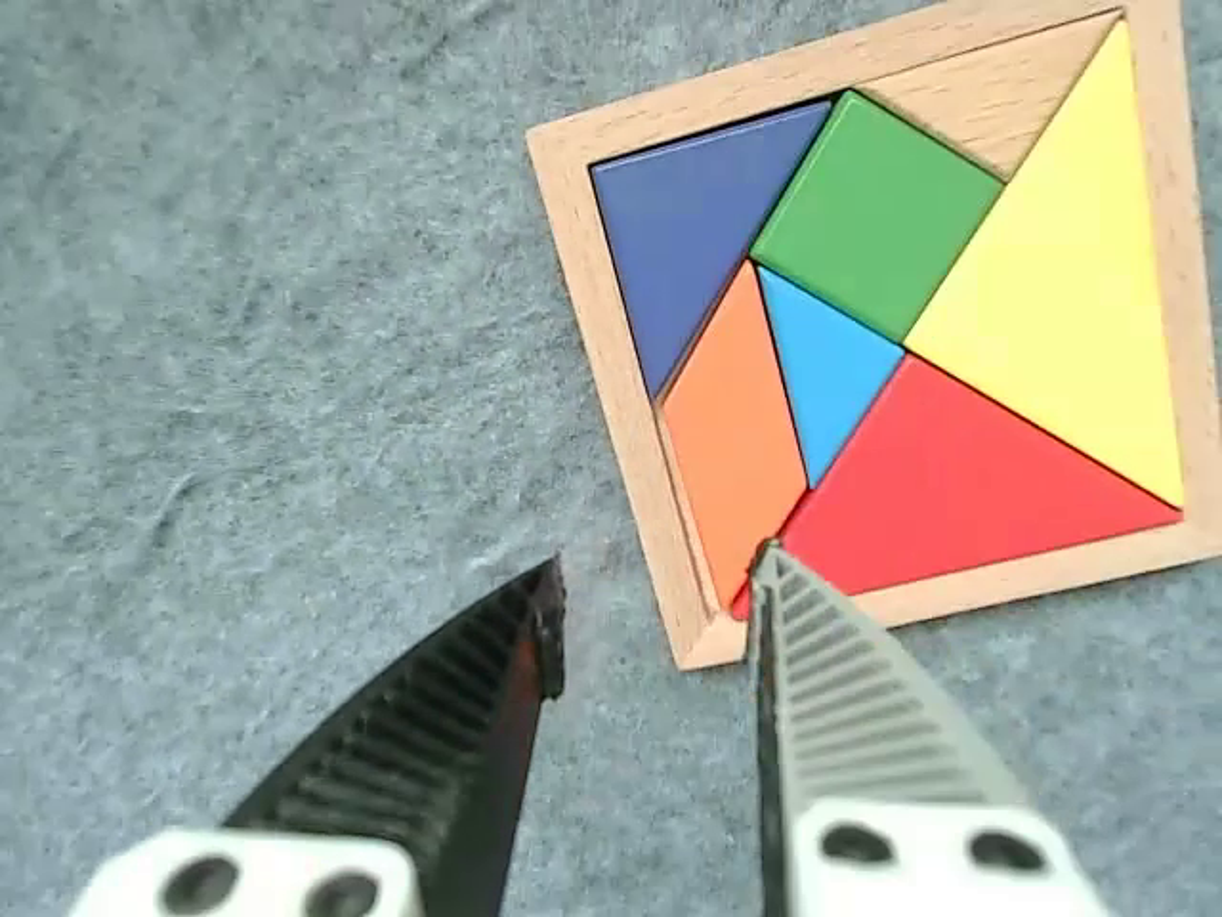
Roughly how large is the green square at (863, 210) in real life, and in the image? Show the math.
Actual span ≈ 3.5 cm
Edge pixels: (798, 172), (952, 263)
Span in the image = sqrt((952 - 798)^2 + (263 - 172)^2) = 179 px
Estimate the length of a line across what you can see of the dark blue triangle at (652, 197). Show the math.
Actual span ≈ 3.3 cm
Edge pixels: (598, 166), (745, 252)
Span in the image = sqrt((745 - 598)^2 + (252 - 166)^2) = 170 px
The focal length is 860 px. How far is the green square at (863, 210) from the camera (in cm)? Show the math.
Depth = focal length * actual span / span in the image = 860 * 3.5 / 179 = 16.8 cm
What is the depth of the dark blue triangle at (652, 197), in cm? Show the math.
Depth = focal length * actual span / span in the image = 860 * 3.3 / 170 = 16.7 cm
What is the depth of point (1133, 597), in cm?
19.2
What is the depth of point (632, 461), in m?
0.185
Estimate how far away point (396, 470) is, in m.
0.197
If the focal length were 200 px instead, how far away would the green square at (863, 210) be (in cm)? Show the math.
Depth = focal length * actual span / span in the image = 200 * 3.5 / 179 = 3.9 cm
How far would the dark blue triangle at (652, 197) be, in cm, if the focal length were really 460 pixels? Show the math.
Depth = focal length * actual span / span in the image = 460 * 3.3 / 170 = 8.9 cm
